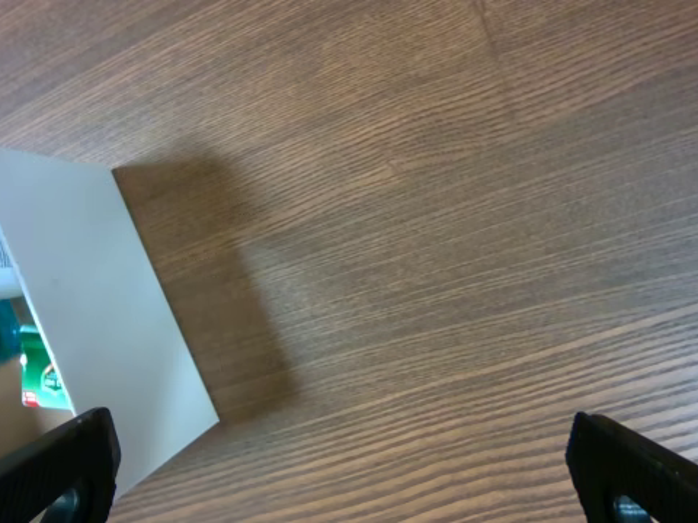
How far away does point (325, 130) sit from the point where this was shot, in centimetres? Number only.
28.9
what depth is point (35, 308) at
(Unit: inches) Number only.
8.5
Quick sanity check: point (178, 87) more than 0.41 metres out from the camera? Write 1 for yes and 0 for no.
0
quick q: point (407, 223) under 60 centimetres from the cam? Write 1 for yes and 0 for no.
1
